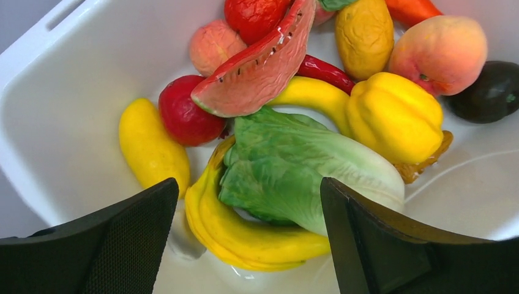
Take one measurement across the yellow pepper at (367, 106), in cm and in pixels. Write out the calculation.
True size ≈ 14.3 cm
Opposite edges: (306, 77), (441, 141)
Size in pixels = √((441 − 306)² + (141 − 77)²) = 149 px
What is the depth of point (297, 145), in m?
0.239
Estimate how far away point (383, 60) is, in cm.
26.3
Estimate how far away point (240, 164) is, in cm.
22.6
